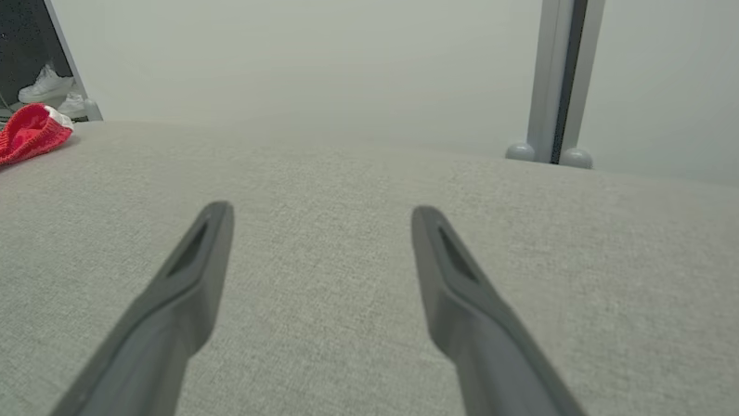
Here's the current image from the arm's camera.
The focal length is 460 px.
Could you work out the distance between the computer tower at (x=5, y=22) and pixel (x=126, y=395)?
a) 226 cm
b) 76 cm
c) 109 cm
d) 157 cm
a)
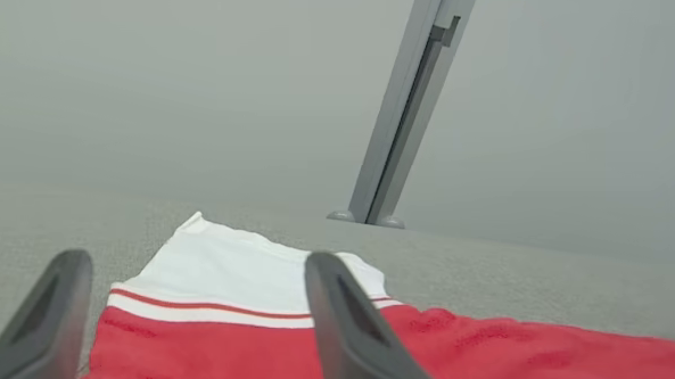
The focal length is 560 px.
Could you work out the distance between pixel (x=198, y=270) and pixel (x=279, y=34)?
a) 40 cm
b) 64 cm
a)
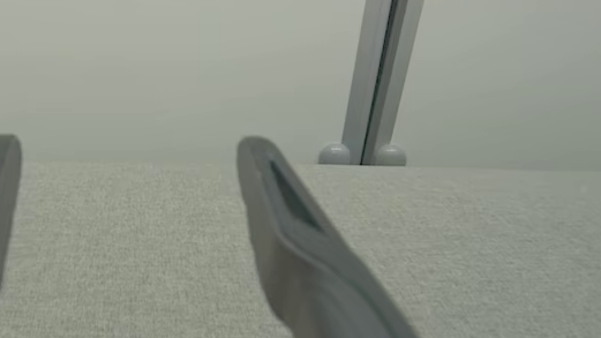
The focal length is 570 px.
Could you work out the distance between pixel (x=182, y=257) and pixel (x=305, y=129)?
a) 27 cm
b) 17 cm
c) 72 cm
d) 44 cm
d)
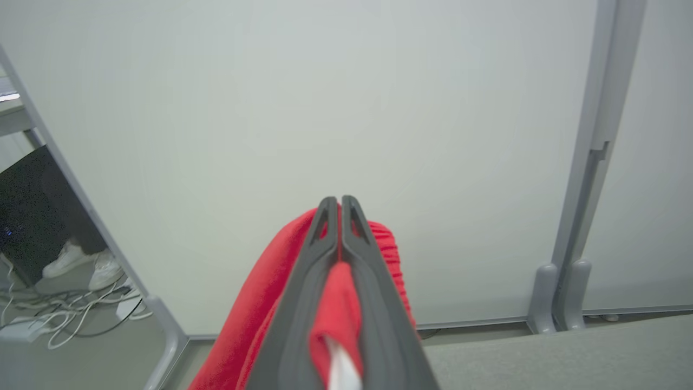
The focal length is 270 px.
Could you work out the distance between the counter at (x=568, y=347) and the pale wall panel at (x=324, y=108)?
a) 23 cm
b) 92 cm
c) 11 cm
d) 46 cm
d)
